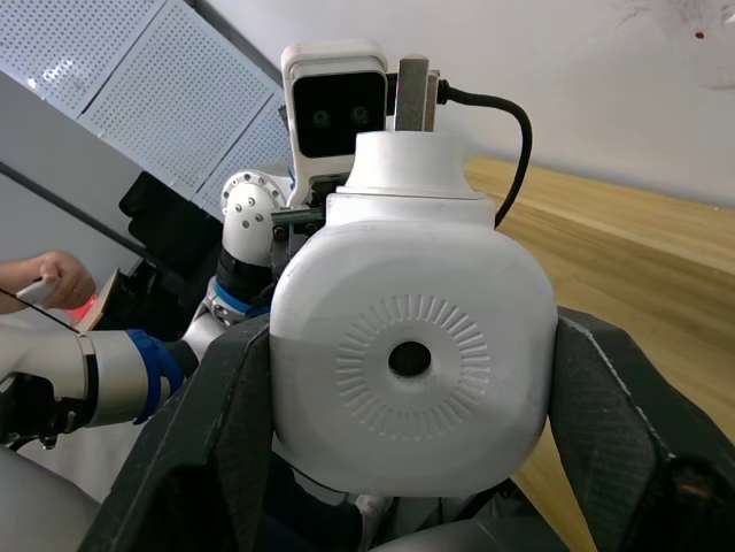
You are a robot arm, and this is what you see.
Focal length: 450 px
- narrower than 0.9 inches, the heater? (Y/N)
- N.
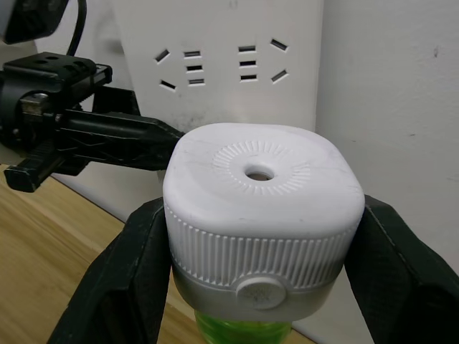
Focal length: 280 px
- narrower than 1.2 inches, the mosquito repellent heater? (Y/N)
- N.
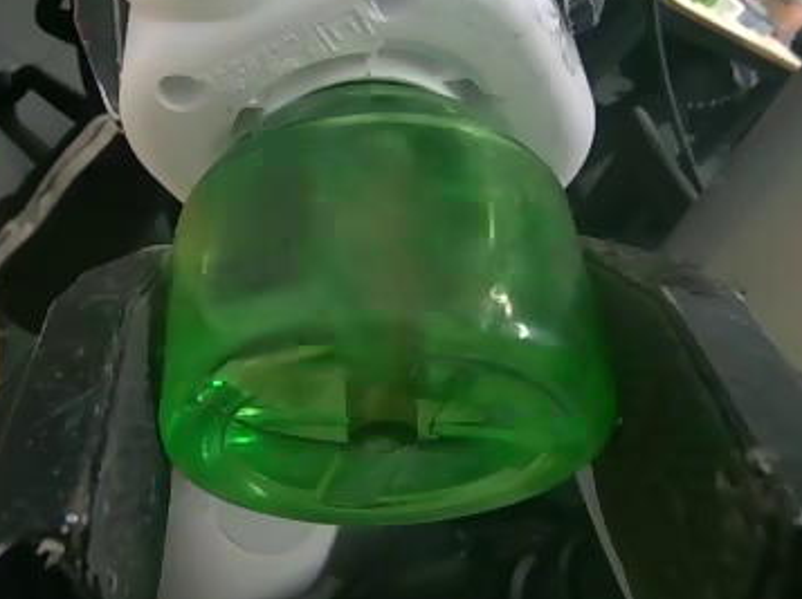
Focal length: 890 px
- narrower than 0.7 inches, the bottle? (Y/N)
- N.
